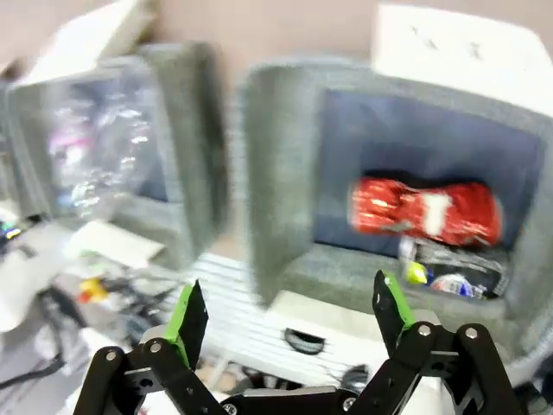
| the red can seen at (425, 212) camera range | 10 in. |
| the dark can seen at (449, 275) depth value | 10 in. |
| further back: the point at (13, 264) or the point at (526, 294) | The point at (13, 264). |
